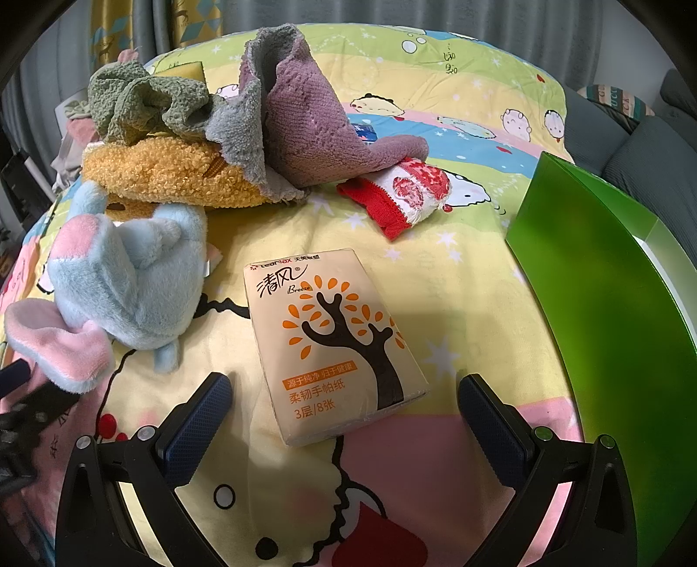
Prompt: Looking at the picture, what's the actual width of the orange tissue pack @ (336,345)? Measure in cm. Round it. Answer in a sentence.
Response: Side to side, the width of the orange tissue pack @ (336,345) is about 5 cm.

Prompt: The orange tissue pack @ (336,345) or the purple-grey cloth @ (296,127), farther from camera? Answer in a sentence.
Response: When the orange tissue pack @ (336,345) and the purple-grey cloth @ (296,127) are compared by camera distance, the farther is the purple-grey cloth.

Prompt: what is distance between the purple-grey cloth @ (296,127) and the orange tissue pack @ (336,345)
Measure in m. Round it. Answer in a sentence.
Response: Measured point to point, the purple-grey cloth @ (296,127) and the orange tissue pack @ (336,345) are 0.10 m apart.

